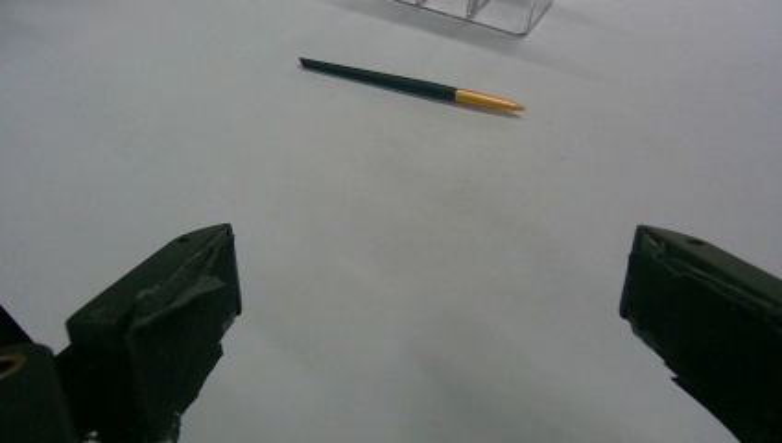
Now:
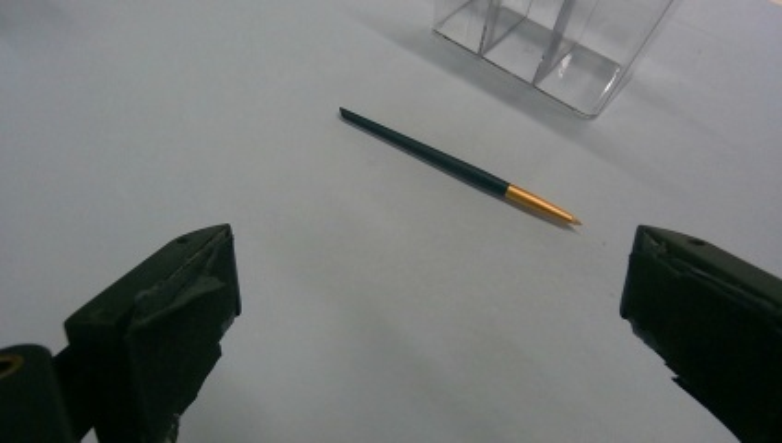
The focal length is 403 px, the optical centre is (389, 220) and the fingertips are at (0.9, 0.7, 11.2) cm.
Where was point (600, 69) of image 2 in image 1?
[523, 0]
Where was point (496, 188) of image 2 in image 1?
[445, 95]
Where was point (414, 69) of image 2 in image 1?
[361, 23]
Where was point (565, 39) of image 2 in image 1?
out of view
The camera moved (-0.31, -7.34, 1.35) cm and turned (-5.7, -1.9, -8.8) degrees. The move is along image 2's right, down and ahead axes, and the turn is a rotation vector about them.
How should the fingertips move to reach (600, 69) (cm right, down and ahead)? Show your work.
In image 1: (523, 0)
Lens distortion: small
With the camera's turn undone = (523, 0) rotated by (5.7, 1.9, 8.8) degrees = (584, -32)
Disparity in y = -32 − 69 = -101 px
Pixels from centre = -32 − 220 = -252 px
Depth = (focal length × move down − pixels from centre × move ahead) ÷ disparity = (403 × (-7.34) − (-252) × 1.35) ÷ (-101) = (-2958.02 − (-340.2)) ÷ (-101) = -2617.82 ÷ (-101) = 25.9 cm
Right of the camera ≈ 13.7 cm
Down from the camera ≈ -9.9 cm
From the fingertips = (right, down, depth) − fingertips = (13.7, -9.9, 25.9) − (0.9, 0.7, 11.2) = (12.8, -10.6, 14.7) cm
If I closed now, would that point be between the fingertips? no
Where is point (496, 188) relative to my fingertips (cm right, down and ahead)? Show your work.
In image 1: (445, 95)
Lens distortion: small
With the camera's turn undone = (445, 95) rotated by (5.7, 1.9, 8.8) degrees = (483, 60)
Disparity in y = 60 − 188 = -128 px
Pixels from centre = 60 − 220 = -160 px
Depth = (focal length × move down − pixels from centre × move ahead) ÷ disparity = (403 × (-7.34) − (-160) × 1.35) ÷ (-128) = (-2958.02 − (-216)) ÷ (-128) = -2742.02 ÷ (-128) = 21.4 cm
Right of the camera = (x − centre x) × depth ÷ focal length = (496 − 389) × 21.4 ÷ 403 = 5.7 cm
Down from the camera = (y − centre y) × depth ÷ focal length = (188 − 220) × 21.4 ÷ 403 = -1.7 cm
From the fingertips = (right, down, depth) − fingertips = (5.7, -1.7, 21.4) − (0.9, 0.7, 11.2) = (4.8, -2.4, 10.2) cm
If I closed now, would that point be between the fingertips? no
